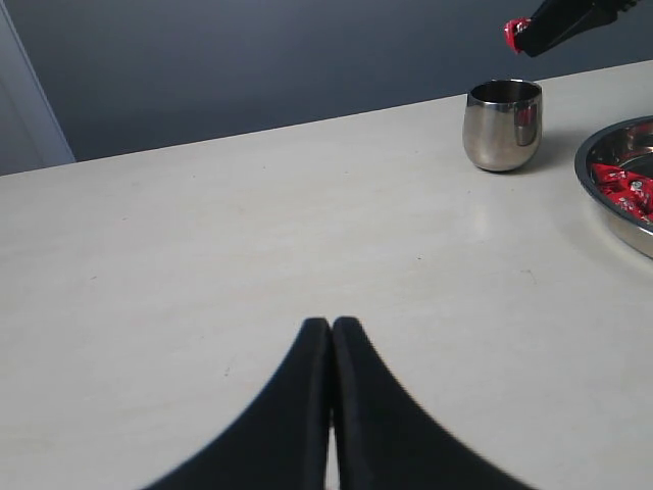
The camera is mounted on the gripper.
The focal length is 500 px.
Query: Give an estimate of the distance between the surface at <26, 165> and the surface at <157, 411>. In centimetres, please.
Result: 66.1 cm
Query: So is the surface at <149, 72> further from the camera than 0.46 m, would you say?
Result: yes
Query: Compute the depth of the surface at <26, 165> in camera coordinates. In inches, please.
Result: 32.7 in
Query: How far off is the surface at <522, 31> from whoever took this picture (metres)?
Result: 0.476 m
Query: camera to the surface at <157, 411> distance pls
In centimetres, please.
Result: 33.4 cm
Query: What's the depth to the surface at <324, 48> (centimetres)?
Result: 87.7 cm
